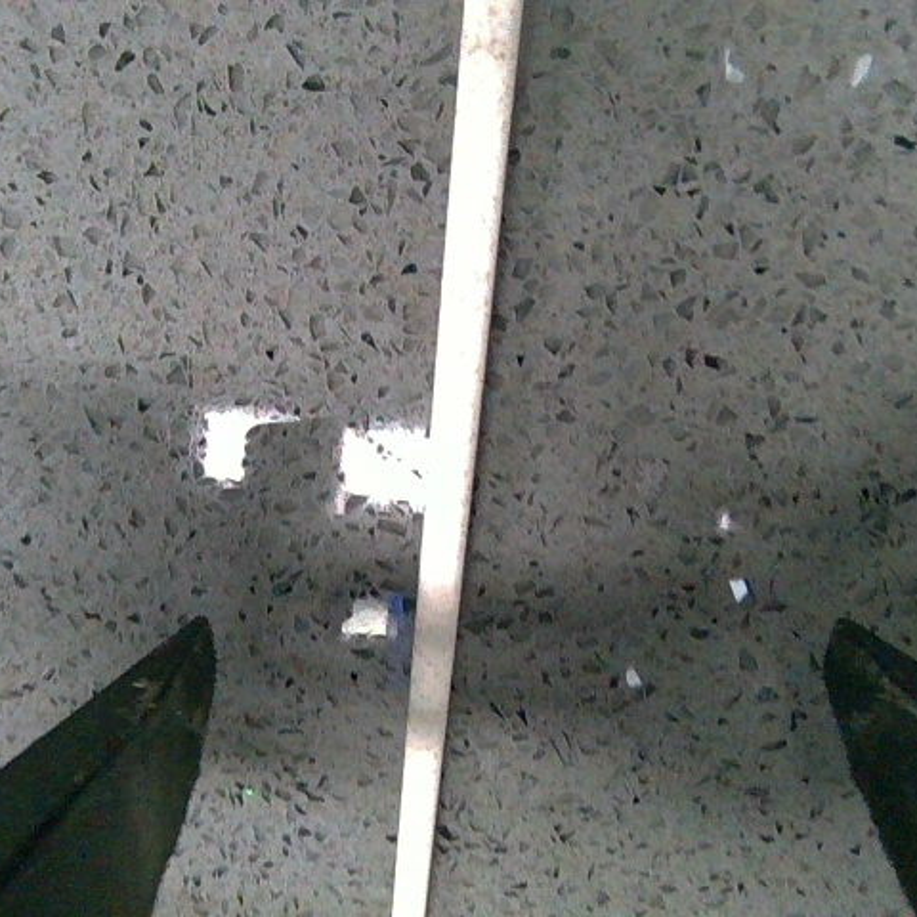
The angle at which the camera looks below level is 76 deg.
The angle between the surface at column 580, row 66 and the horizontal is 0 deg.
